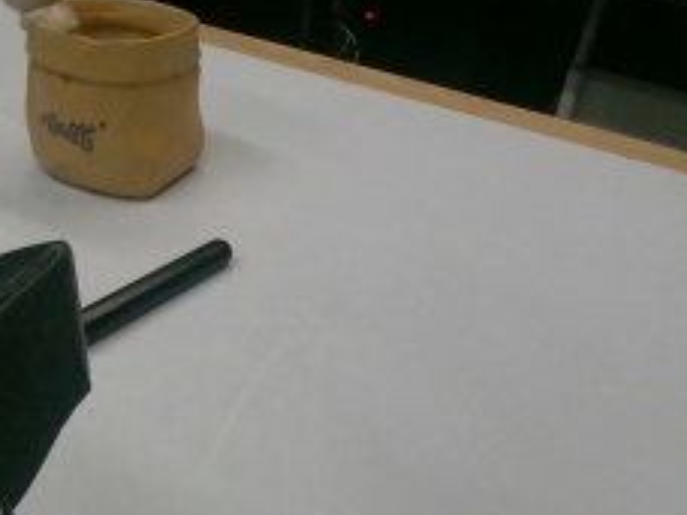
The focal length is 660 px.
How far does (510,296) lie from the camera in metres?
0.275

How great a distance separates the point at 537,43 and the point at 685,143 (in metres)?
0.428

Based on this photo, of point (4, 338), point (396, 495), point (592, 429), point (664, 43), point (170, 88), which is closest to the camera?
point (4, 338)

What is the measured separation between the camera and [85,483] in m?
0.186

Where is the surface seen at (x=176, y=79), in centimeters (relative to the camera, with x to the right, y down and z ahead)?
(-7.6, -8.1, 29.7)

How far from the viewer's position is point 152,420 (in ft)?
0.676

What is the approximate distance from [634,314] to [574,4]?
58.42 inches

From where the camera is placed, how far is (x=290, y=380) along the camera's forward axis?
0.225 m

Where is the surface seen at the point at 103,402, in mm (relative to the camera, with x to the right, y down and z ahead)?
(-77, 46, 210)

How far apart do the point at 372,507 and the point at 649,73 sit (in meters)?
1.588

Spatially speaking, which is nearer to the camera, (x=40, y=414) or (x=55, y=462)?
(x=40, y=414)

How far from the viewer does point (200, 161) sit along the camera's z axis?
1.167 ft

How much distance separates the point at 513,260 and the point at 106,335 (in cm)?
17.6

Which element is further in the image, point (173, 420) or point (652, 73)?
point (652, 73)

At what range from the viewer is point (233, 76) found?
0.466 m

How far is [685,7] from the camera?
4.660 feet

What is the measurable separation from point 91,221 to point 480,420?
7.53 inches

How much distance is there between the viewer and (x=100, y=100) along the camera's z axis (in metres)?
0.285

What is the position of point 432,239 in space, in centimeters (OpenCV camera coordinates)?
(4.2, -0.9, 30.8)

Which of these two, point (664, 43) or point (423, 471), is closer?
point (423, 471)

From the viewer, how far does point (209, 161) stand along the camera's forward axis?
0.357 m

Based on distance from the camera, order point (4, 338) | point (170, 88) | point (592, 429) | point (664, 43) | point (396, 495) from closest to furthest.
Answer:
1. point (4, 338)
2. point (396, 495)
3. point (592, 429)
4. point (170, 88)
5. point (664, 43)

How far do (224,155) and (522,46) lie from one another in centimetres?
147.0
